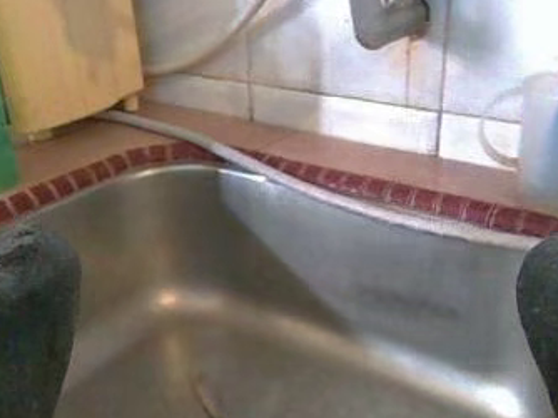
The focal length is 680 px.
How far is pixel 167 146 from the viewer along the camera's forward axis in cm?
58.9

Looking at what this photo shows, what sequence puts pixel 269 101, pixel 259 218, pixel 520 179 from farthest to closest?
pixel 269 101
pixel 259 218
pixel 520 179

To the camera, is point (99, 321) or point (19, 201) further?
point (99, 321)

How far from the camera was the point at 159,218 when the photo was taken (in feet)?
1.90

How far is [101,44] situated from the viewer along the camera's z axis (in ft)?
2.00

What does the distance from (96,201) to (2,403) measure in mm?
492

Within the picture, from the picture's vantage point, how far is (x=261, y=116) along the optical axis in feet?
2.07

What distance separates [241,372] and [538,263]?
479 millimetres

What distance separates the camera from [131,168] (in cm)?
56.9

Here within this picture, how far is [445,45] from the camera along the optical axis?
19.84 inches

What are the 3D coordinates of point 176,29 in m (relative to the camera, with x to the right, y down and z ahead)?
(-0.100, -0.175, 0.656)

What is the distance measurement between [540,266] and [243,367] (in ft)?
1.58

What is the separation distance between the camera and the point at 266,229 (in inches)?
22.07

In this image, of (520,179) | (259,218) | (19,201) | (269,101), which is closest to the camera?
(520,179)

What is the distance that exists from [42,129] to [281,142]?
0.677ft

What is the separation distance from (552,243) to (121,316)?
0.53m

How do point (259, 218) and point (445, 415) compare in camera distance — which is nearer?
point (445, 415)

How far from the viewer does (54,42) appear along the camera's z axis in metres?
0.56

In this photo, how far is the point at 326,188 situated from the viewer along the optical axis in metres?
0.51

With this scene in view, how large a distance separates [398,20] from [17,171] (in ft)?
1.02

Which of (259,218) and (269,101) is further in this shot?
(269,101)

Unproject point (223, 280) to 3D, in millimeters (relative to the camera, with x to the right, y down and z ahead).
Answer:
(-50, 63, 598)

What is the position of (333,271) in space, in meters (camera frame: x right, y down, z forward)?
(0.043, 0.050, 0.535)
